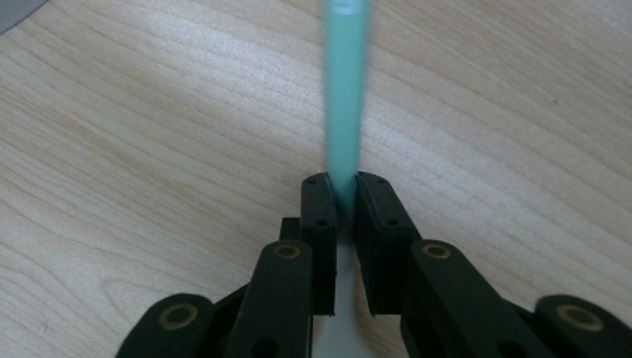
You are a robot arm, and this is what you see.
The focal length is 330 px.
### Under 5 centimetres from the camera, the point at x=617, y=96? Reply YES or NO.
NO

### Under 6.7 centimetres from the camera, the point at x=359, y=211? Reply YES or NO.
NO

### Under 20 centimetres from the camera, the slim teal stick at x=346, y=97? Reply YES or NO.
YES

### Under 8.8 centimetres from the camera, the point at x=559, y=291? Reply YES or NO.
NO

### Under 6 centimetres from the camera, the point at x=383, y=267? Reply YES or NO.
NO

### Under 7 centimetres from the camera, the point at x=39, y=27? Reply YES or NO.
NO

